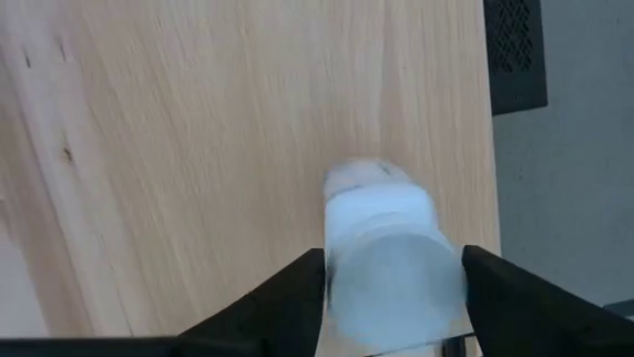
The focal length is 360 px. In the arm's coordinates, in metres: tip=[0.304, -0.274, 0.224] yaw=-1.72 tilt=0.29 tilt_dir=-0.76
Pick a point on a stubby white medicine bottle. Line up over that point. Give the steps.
Stubby white medicine bottle: pixel (381, 261)
Going straight down, the gripper lands at: (392, 263)
Gap right in the image ~ -0.007 m
Gap up in the image ~ 0.006 m
Image right, in the arm's axes = (cos(yaw), sin(yaw)) = (cos(-1.72), sin(-1.72)) = (-0.149, -0.989)
Image up, in the arm's axes = (-sin(yaw), cos(yaw)) = (0.989, -0.149)
Move = gap right * image right + gap up * image up = -0.007 * (-0.149, -0.989) + 0.006 * (0.989, -0.149) = (0.007, 0.006) m
New position = tip + move = (0.304, -0.274) + (0.007, 0.006) = (0.311, -0.268) m
Length of the move = sqrt(0.007**2 + 0.006**2) = 0.009 m
Lined up before moving (within 0.02 m)? 0.009 < 0.02, so yes
